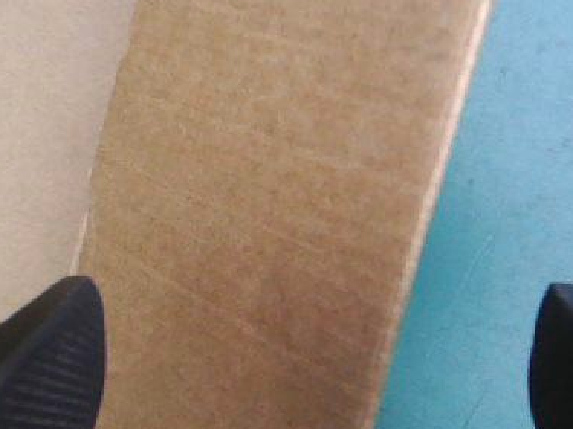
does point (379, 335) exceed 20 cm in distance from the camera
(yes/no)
No
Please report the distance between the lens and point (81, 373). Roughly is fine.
12 cm
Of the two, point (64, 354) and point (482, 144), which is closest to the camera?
Point (64, 354)
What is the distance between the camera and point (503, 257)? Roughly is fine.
24 cm
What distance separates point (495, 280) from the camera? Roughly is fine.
24 cm
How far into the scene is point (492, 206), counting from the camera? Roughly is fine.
24 cm
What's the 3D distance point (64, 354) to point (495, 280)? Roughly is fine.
16 cm
